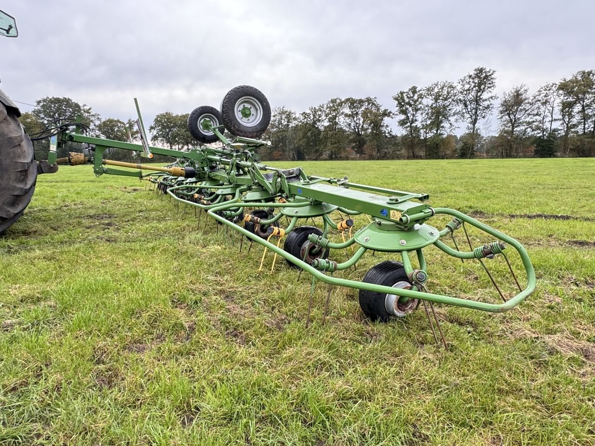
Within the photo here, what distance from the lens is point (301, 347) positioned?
2035mm

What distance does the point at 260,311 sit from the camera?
251 centimetres

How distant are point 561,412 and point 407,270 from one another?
0.98 meters

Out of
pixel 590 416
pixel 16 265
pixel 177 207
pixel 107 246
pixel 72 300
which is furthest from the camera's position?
pixel 177 207

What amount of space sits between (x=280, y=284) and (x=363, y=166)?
78.0ft

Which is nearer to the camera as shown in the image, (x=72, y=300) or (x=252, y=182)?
(x=72, y=300)

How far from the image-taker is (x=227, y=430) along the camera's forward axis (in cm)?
146

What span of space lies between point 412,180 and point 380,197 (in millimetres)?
10553

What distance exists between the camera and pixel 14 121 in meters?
3.45

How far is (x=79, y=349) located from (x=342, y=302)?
181 centimetres

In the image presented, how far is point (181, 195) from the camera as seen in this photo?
713 centimetres

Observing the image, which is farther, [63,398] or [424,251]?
[424,251]

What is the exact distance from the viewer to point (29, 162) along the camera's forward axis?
3.47m

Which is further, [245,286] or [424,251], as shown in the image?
[424,251]

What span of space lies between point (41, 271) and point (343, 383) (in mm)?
2996

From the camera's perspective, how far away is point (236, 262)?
11.4ft

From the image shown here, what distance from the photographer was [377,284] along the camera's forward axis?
2143mm

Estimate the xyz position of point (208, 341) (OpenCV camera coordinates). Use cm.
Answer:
(-58, 77, 209)

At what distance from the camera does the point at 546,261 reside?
351 cm

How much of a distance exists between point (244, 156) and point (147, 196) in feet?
15.0

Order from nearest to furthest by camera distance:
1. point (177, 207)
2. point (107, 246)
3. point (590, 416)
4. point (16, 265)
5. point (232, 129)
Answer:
point (590, 416) < point (16, 265) < point (107, 246) < point (232, 129) < point (177, 207)

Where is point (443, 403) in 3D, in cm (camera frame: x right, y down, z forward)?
(73, 90, 160)

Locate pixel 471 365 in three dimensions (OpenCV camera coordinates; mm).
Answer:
(1011, 830, 1870)
